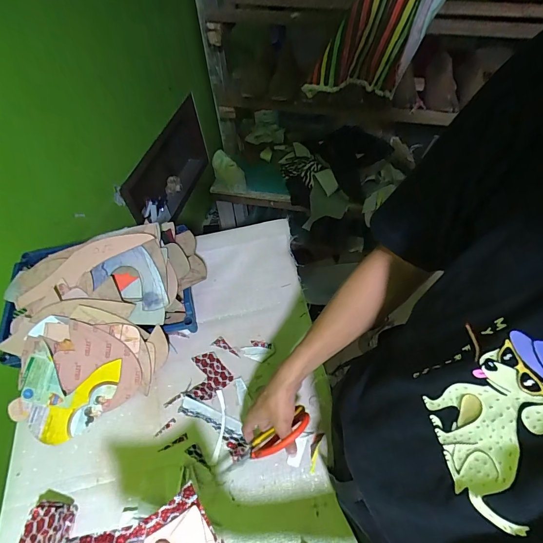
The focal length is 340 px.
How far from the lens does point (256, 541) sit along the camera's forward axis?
53.7 centimetres

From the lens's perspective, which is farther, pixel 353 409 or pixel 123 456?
pixel 123 456

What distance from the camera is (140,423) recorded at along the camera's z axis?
0.641 meters

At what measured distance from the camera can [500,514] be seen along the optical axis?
0.226 m

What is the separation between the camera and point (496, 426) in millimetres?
233

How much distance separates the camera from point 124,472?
0.595m

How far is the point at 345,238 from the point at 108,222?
38.71 inches

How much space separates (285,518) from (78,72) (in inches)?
44.72

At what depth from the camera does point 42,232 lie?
1020 millimetres

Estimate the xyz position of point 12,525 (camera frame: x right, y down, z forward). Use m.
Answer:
(-0.432, 0.424, 0.570)

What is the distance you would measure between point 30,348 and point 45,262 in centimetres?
16.9

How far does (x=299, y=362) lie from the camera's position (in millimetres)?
497

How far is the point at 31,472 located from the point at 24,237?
677mm

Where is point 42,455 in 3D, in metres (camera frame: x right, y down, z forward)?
(-0.412, 0.332, 0.614)

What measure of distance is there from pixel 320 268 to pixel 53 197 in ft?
3.973

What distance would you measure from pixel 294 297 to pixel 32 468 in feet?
1.906

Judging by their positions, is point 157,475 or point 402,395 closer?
point 402,395

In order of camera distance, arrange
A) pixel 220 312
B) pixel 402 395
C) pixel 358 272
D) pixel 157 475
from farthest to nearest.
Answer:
pixel 220 312, pixel 157 475, pixel 358 272, pixel 402 395

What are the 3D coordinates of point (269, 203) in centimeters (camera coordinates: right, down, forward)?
(-0.8, -23.5, 117.1)

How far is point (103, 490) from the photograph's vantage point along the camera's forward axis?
58.3cm

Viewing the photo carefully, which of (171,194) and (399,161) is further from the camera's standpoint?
(171,194)

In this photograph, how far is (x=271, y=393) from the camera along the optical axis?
512 mm

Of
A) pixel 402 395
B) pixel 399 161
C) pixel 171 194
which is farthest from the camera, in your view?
pixel 171 194
